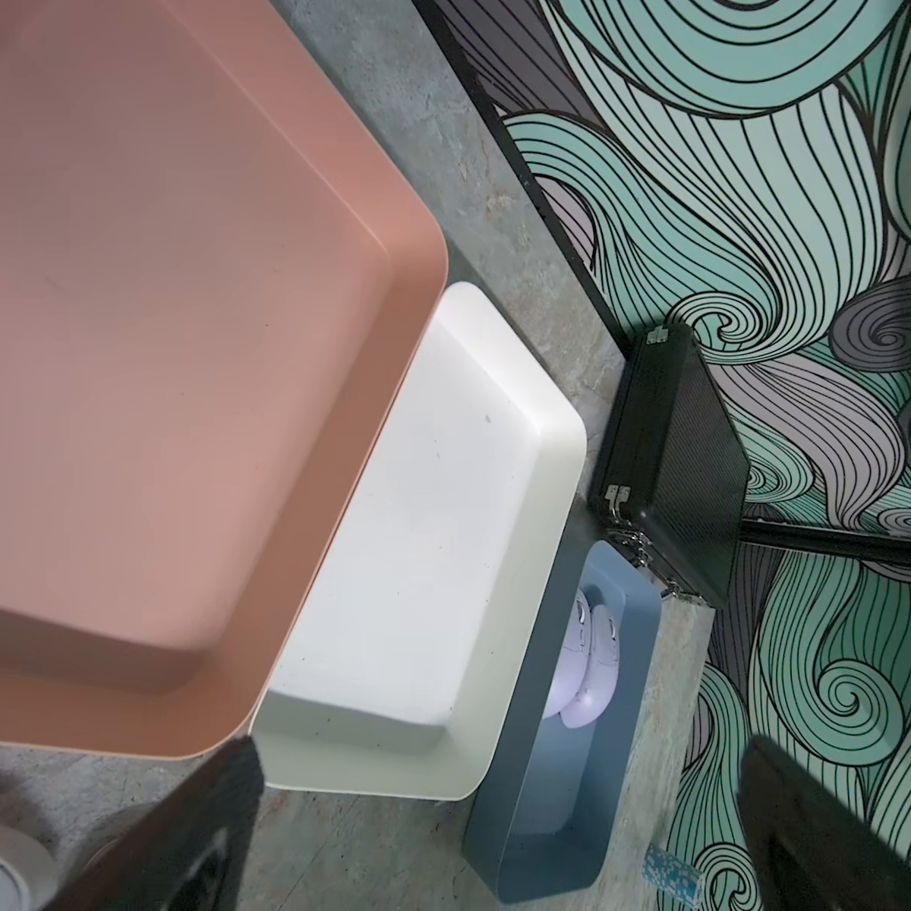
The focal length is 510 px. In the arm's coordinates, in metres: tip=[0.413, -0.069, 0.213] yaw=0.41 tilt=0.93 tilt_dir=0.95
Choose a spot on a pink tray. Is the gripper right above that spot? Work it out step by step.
Pink tray: at (115, 251)
Where the gripper would land: (156, 573)
Offset right in the picture: about -0.011 m
Offset up in the picture: about 0.127 m
Picture right, in the arm's axes = (cos(yaw), sin(yaw)) = (cos(0.41), sin(0.41)) = (0.917, 0.399)
Picture up, in the arm's axes = (-sin(yaw), cos(yaw)) = (-0.399, 0.917)
Move = offset right * picture right + offset up * picture up = -0.011 * (0.917, 0.399) + 0.127 * (-0.399, 0.917) = (-0.061, 0.112) m
Goal = tip + move = (0.413, -0.069) + (-0.061, 0.112) = (0.352, 0.043) m
Length of the move = sqrt((-0.061)^2 + 0.112^2) = 0.128 m
Lined up (within 0.02 m)? 0.128 >= 0.02, so no
